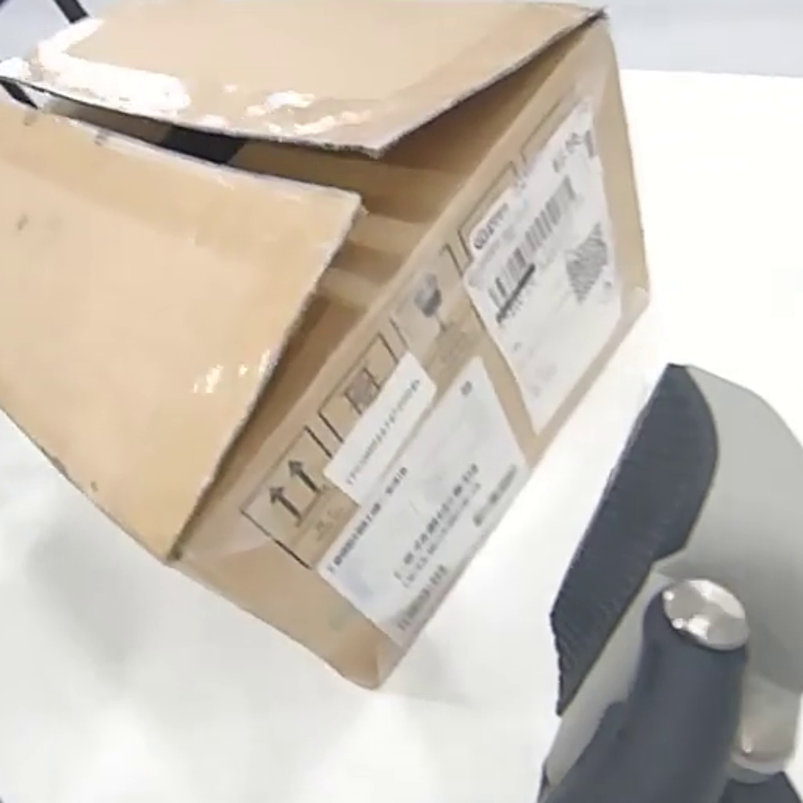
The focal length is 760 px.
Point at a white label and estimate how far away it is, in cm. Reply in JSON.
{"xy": [454, 478], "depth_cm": 30.4}
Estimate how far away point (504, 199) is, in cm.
25.3
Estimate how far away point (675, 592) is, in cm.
7.6
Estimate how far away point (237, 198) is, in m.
0.248
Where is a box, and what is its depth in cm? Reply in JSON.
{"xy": [295, 276], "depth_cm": 22.1}
